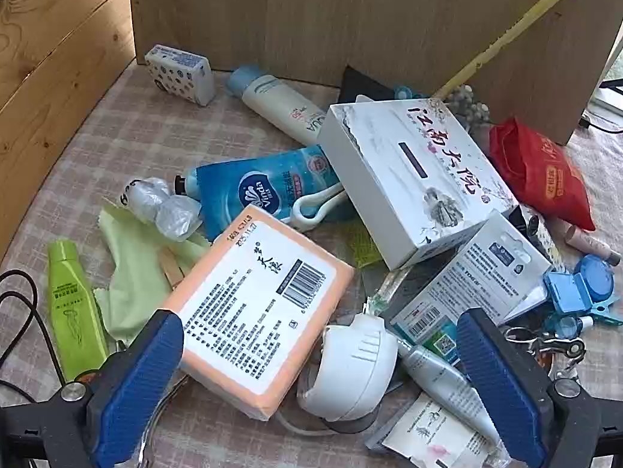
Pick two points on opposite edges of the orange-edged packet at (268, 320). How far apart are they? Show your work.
Actual size ≈ 8.2 cm
Edge pixels: (191, 270), (312, 349)
Size in pixels = √((312 - 191)² + (349 - 270)²) = 145 px
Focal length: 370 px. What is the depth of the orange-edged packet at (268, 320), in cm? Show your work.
Depth = focal length · actual size / size in pixels = 370 · 8.2 / 145 = 20.9 cm
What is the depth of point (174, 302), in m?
0.19
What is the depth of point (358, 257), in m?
0.28
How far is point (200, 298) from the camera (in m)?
0.19
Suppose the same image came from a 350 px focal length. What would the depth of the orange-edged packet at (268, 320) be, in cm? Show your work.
Depth = focal length · actual size / size in pixels = 350 · 8.2 / 145 = 19.8 cm
